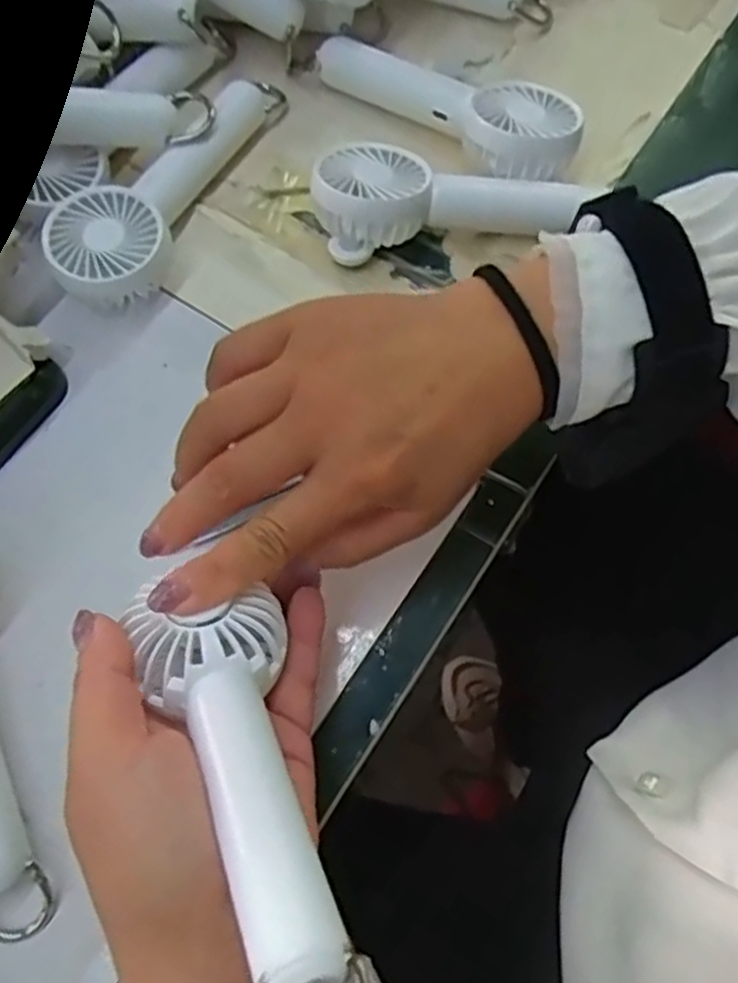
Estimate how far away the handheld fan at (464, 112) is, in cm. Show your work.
Endpoints: (319, 74), (581, 139)
Real span ≈ 13.9 cm
Span in pixels = sqrt((581 - 319)^2 + (139 - 74)^2) = 270 px
Focal length ≈ 780 px
Distance from the camera = focal length * real span / span in pixels = 780 * 13.9 / 270 = 40.2 cm
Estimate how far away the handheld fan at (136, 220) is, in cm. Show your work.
Endpoints: (49, 267), (284, 102)
Real span ≈ 14.5 cm
Span in pixels = sqrt((284 - 49)^2 + (267 - 102)^2) = 287 px
Distance from the camera = focal length * real span / span in pixels = 780 * 14.5 / 287 = 39.4 cm
